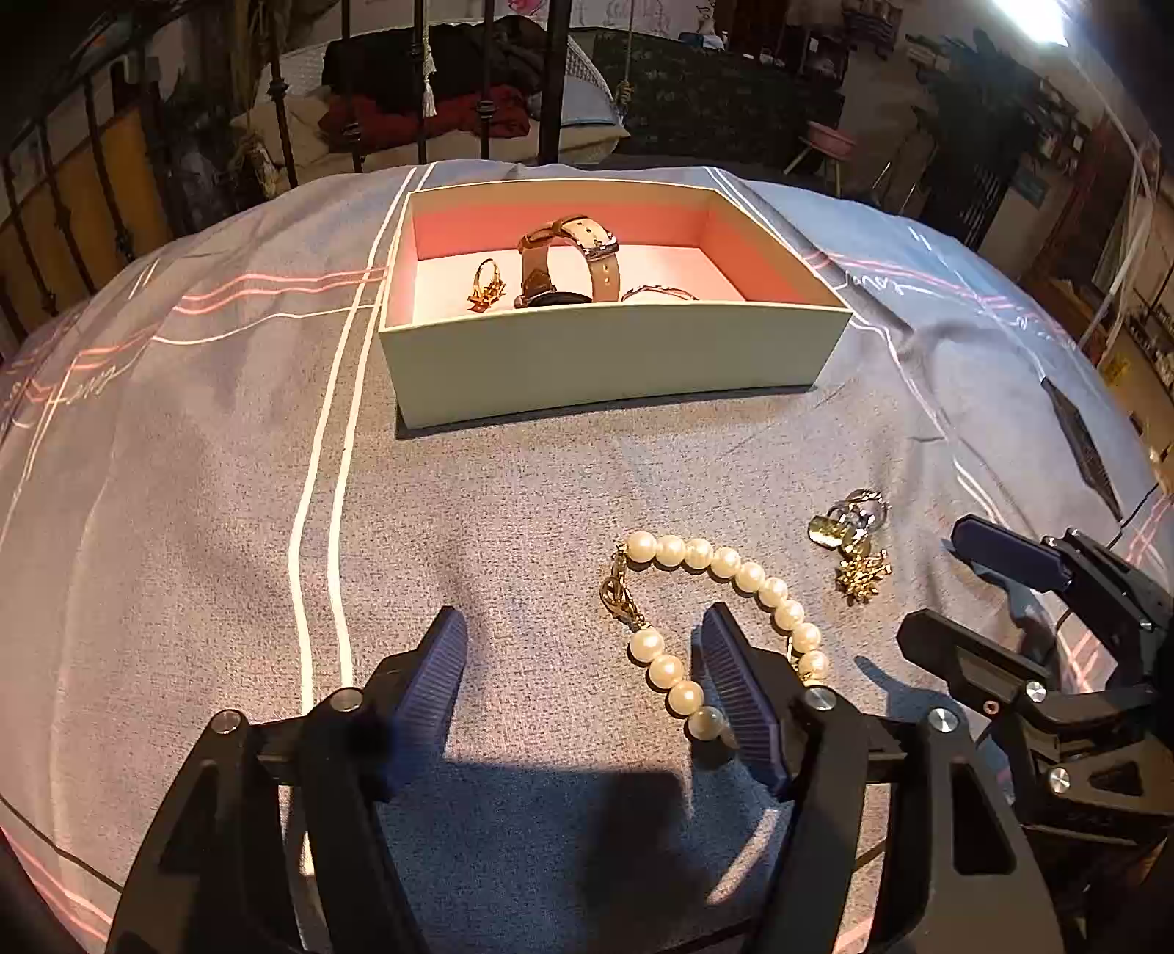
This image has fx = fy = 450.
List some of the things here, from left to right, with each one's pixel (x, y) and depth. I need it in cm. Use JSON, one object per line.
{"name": "open jewelry box", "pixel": [456, 346], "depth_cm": 13.9}
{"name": "brown leather watch", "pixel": [599, 247], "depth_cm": 16.2}
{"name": "white pearl bracelet", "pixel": [665, 671], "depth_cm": 11.4}
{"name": "silver ring", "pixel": [875, 509], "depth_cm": 15.1}

